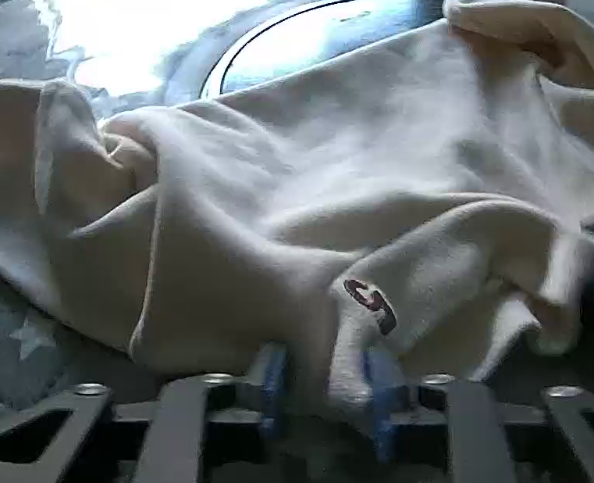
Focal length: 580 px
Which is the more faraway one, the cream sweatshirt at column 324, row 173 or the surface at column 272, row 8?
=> the surface at column 272, row 8
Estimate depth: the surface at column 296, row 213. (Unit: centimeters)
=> 19.4 cm
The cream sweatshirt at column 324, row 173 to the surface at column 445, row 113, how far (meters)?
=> 0.067 m
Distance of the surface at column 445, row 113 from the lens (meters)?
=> 0.252 m
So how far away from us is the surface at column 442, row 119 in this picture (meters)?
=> 0.248 m
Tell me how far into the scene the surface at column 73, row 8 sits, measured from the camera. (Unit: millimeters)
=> 453 mm
